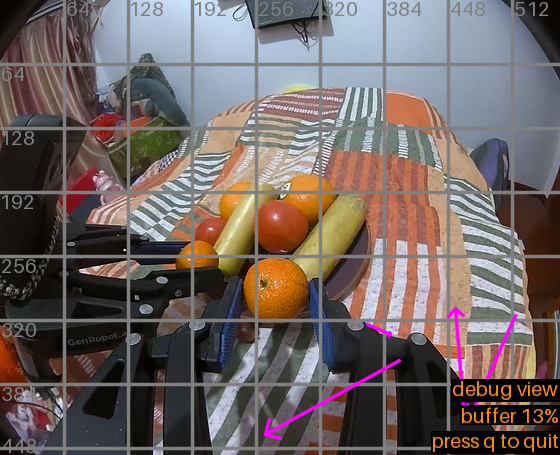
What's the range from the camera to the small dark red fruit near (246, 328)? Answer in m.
0.170
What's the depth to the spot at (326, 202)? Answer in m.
0.216
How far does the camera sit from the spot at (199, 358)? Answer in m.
0.064
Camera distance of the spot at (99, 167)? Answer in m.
1.216
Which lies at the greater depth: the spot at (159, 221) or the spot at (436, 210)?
spot at (159, 221)
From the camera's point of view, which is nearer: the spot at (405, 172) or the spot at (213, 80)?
spot at (405, 172)
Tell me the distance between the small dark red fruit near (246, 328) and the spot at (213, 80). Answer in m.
1.472
